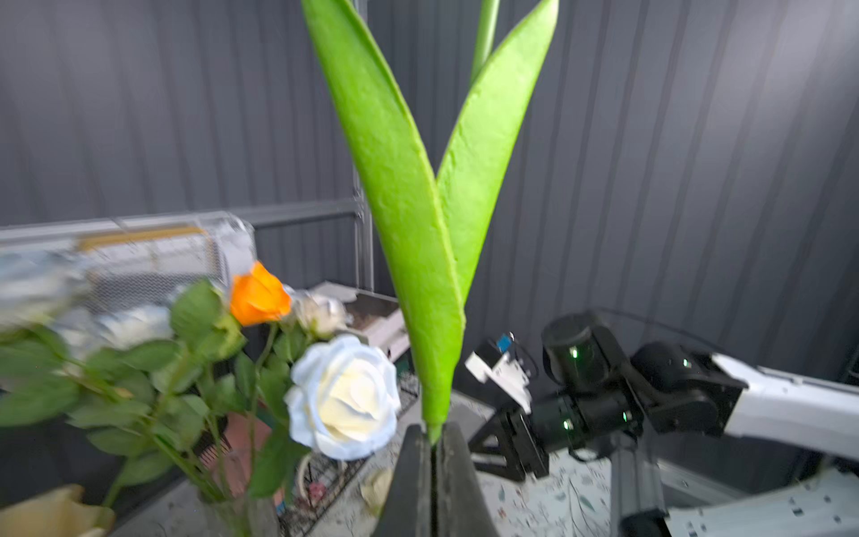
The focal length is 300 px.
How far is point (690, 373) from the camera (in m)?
0.282
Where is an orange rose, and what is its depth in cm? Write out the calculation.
Position in the image: (261, 303)
Edges: (241, 275), (271, 320)
Apparent size = sqrt((271 - 241)^2 + (320 - 275)^2) = 54 px
Actual size ≈ 5.5 cm
Depth = focal length * actual size / apparent size = 300 * 5.5 / 54 = 30.6 cm
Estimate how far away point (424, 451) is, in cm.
8.0
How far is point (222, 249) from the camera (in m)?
0.493
